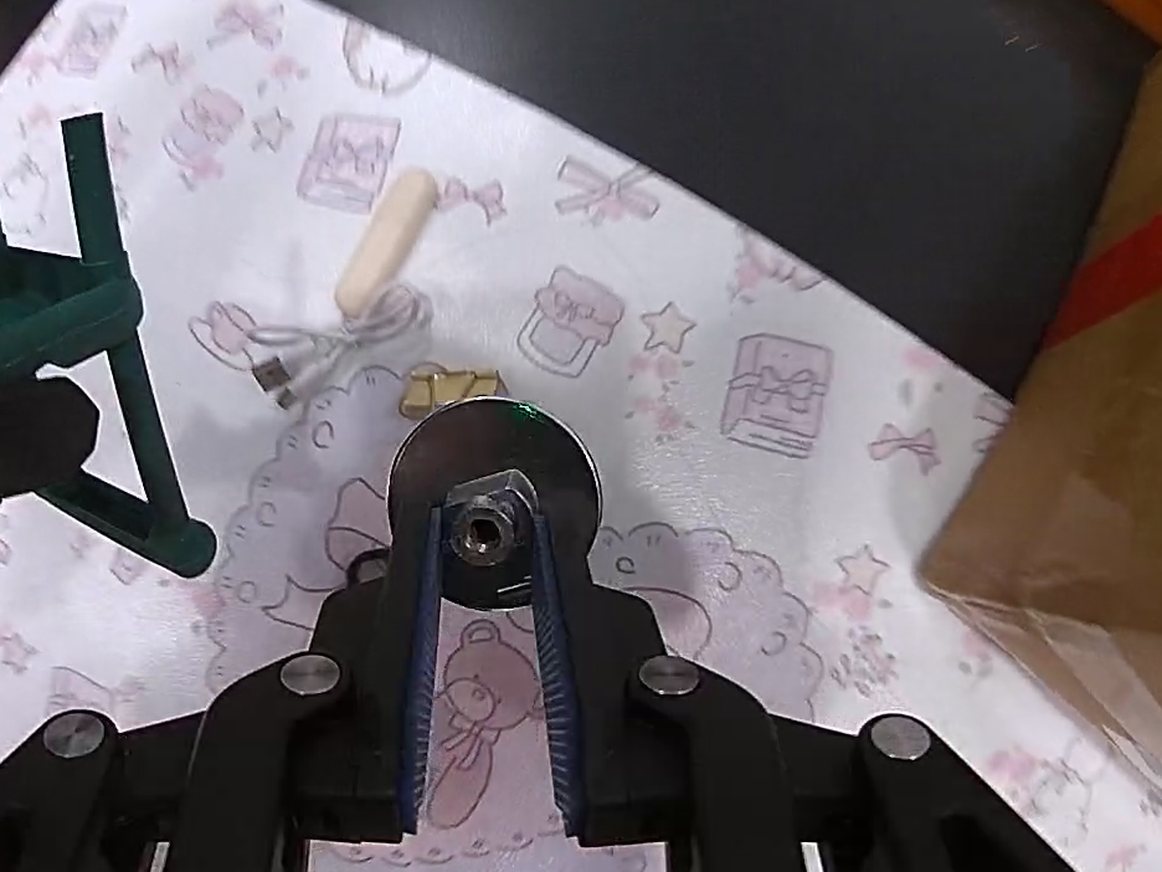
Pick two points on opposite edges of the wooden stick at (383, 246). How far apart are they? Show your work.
True span ~ 6.6 cm
Edge pixels: (344, 320), (424, 170)
Apparent span = sqrt((424 - 344)**2 + (320 - 170)**2) = 170 px
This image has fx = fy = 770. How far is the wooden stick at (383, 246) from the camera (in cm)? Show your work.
Distance = focal length * true span / apparent span = 770 * 6.6 / 170 = 29.9 cm
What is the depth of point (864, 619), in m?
0.23
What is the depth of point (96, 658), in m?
0.28
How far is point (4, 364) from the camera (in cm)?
11.0
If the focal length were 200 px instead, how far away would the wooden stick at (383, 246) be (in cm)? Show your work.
Distance = focal length * true span / apparent span = 200 * 6.6 / 170 = 7.8 cm
